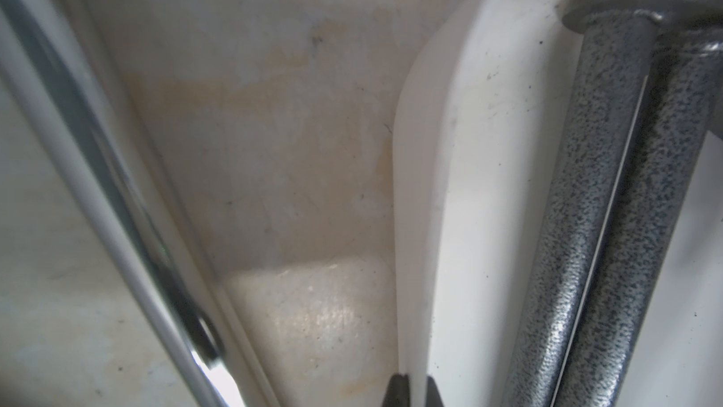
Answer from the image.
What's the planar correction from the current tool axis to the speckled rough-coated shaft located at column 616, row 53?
right: 65 millimeters, up: 86 millimeters
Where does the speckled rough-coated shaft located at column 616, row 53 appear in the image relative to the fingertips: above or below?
above
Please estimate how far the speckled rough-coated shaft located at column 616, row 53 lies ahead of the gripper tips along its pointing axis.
36 millimeters
